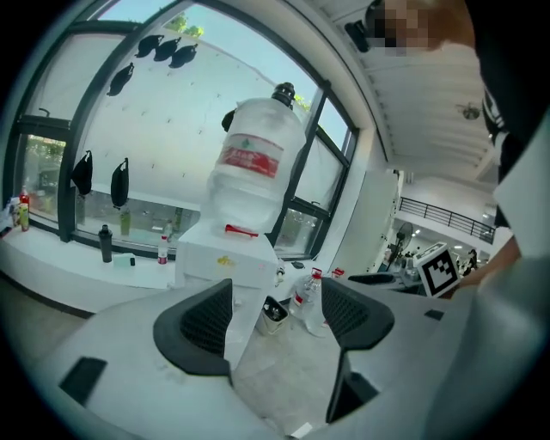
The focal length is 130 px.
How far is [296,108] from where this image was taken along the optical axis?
1035 mm

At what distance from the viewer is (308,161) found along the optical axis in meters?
1.256

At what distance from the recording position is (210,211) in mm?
367

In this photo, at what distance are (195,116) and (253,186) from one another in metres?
0.806

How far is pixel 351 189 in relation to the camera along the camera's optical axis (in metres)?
1.619

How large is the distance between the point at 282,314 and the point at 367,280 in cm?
92.4

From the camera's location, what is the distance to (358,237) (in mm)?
1456

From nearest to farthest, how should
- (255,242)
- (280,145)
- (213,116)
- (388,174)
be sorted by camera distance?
(280,145)
(255,242)
(213,116)
(388,174)

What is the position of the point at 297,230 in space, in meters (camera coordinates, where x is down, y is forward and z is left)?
(0.153, 1.601, -0.251)

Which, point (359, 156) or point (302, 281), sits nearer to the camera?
point (302, 281)

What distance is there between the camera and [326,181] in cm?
155.0

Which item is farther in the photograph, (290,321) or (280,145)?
(290,321)

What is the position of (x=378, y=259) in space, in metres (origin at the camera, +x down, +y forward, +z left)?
(0.700, 1.848, -1.733)

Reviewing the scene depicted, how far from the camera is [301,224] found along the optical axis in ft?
5.268

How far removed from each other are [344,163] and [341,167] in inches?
2.39

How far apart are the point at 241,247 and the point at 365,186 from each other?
5.798ft

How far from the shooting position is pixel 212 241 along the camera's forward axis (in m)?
0.334

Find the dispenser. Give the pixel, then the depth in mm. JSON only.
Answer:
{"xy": [226, 266], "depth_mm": 335}
